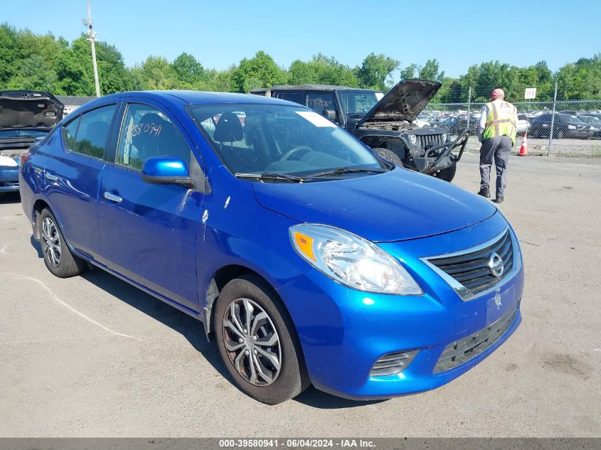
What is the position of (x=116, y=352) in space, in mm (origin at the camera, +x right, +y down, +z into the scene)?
(-1267, 879, 3480)

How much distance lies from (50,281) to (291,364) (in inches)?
129

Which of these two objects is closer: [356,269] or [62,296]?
[356,269]

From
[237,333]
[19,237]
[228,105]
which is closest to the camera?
[237,333]

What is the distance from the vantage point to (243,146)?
3338mm

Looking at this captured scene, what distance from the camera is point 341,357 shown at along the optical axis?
2393 mm

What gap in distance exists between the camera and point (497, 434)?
2.59 metres

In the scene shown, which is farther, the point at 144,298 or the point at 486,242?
the point at 144,298

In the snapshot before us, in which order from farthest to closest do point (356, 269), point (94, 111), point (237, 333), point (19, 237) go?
point (19, 237)
point (94, 111)
point (237, 333)
point (356, 269)

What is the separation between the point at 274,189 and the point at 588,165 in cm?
1406

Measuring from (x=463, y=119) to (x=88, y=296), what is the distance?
21.1 meters

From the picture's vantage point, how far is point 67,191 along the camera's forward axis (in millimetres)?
4270

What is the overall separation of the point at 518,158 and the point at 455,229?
49.5ft

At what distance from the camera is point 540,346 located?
3.51 meters

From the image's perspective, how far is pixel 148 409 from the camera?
9.31ft

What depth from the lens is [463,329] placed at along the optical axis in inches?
98.0

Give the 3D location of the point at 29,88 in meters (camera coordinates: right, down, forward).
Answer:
(-36.80, -18.55, 68.44)

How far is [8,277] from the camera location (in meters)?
4.98

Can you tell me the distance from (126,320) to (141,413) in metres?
1.31

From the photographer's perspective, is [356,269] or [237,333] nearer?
[356,269]

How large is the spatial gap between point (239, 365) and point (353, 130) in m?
7.60

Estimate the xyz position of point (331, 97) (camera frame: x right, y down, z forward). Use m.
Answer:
(0.63, -2.64, 10.45)

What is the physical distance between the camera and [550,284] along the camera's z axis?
15.4ft
